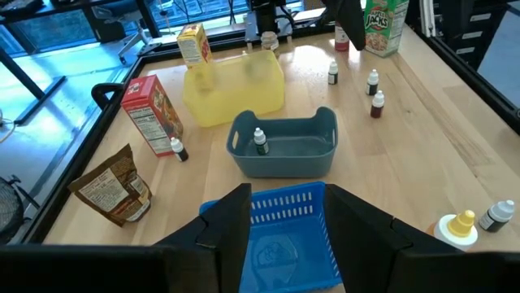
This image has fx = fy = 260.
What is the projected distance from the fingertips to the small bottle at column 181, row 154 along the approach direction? 0.32 m
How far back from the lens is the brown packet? 0.34 m
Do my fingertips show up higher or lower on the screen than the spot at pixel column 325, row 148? lower
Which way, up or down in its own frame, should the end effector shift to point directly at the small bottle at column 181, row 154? down
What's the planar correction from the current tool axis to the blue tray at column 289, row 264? right by 0.02 m, then down by 0.18 m
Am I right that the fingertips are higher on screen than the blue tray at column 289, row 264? yes
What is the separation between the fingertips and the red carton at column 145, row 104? 0.35 m
